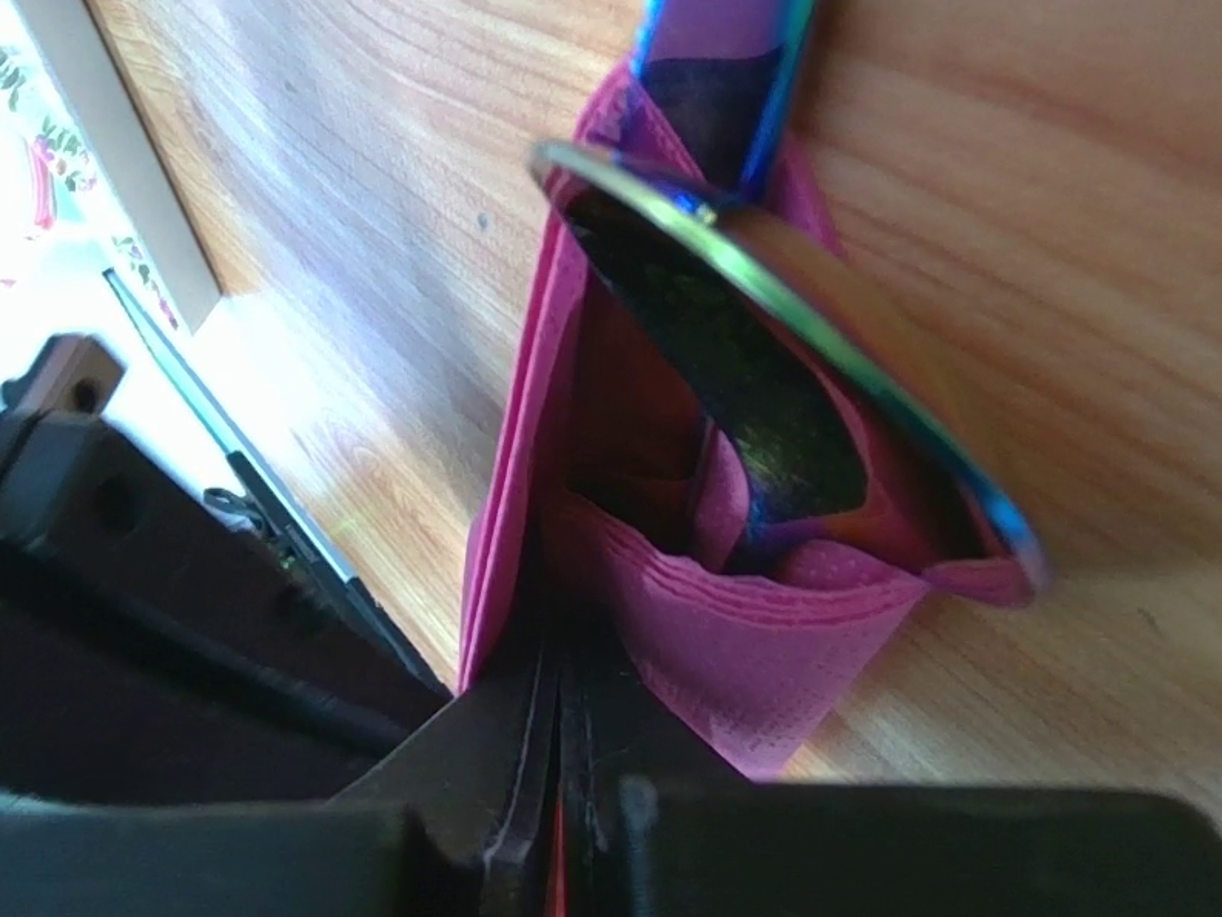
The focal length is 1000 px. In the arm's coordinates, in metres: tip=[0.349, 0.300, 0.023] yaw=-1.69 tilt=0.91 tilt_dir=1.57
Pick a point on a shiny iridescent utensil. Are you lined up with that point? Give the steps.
Shiny iridescent utensil: at (695, 258)
Where the gripper would land if lowered straight down: (623, 572)
Offset right in the image: about 0.017 m
Offset up in the image: about 0.081 m
Image right, in the arm's axes = (cos(yaw), sin(yaw)) = (cos(-1.69), sin(-1.69)) = (-0.119, -0.993)
Image up, in the arm's axes = (-sin(yaw), cos(yaw)) = (0.993, -0.119)
Move = offset right * image right + offset up * image up = 0.017 * (-0.119, -0.993) + 0.081 * (0.993, -0.119) = (0.078, -0.027) m
New position = tip + move = (0.349, 0.300) + (0.078, -0.027) = (0.427, 0.273) m
Distance to move = sqrt(0.078^2 + (-0.027)^2) = 0.083 m
Lined up (within 0.02 m)? 0.083 >= 0.02, so no
